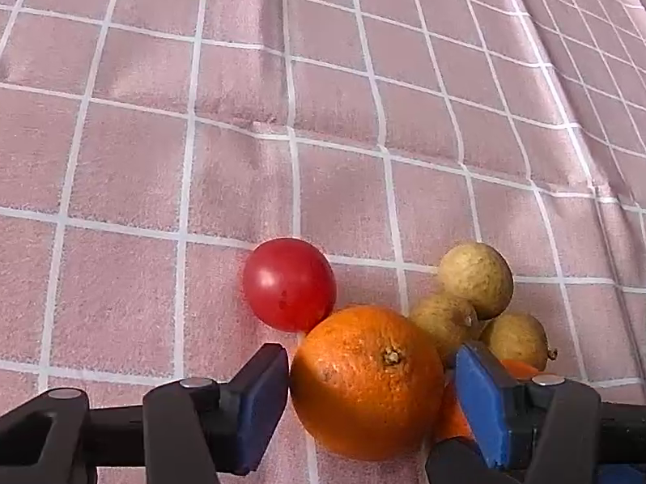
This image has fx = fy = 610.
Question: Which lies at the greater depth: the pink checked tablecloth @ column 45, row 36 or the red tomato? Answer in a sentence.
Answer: Looking at the pink checked tablecloth and the red tomato, the one further back is the pink checked tablecloth.

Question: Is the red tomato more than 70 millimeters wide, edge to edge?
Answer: no

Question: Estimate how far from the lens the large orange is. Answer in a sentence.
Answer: From the viewpoint of this photo, the large orange is 140 millimeters away.

